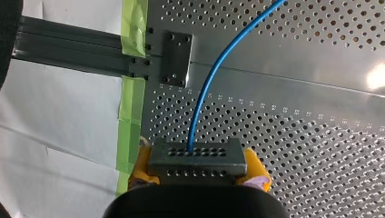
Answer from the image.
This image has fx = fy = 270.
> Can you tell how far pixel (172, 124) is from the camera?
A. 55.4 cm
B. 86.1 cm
A.
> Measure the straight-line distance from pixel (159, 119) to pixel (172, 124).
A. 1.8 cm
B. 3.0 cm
B.
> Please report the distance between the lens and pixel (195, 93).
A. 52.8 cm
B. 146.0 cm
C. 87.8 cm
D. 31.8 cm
A.
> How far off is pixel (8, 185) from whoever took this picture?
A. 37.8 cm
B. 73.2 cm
B.
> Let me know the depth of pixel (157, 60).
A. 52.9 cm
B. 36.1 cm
A.
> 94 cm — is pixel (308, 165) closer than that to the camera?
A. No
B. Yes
B.
